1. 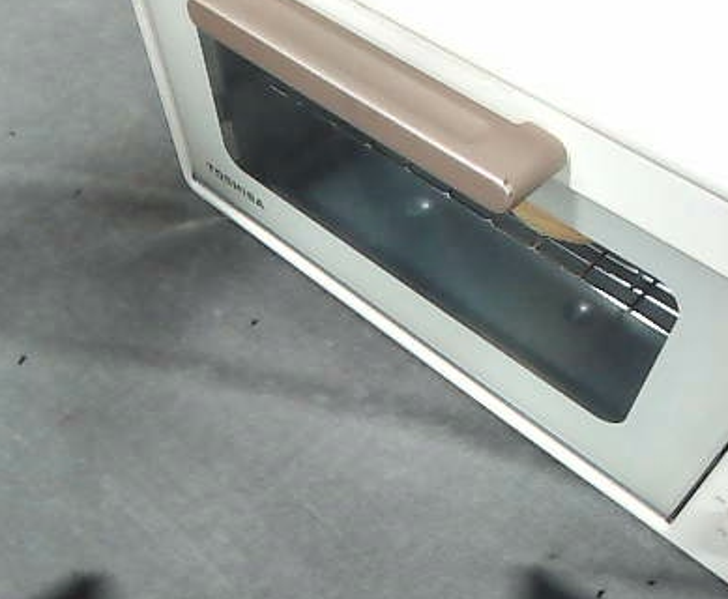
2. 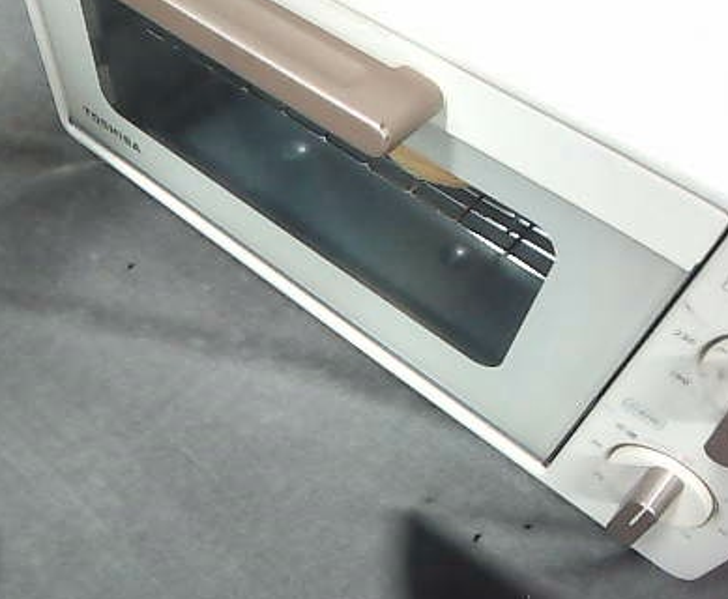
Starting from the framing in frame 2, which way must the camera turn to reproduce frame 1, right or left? left
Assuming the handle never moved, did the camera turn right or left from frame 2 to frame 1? left
